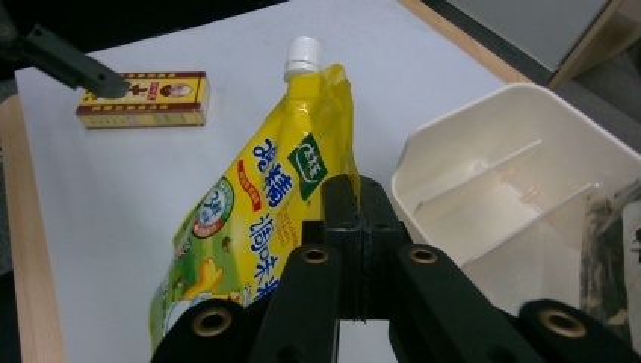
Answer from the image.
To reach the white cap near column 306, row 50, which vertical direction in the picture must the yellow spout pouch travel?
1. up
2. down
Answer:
1
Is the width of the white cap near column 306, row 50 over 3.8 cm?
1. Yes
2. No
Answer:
2
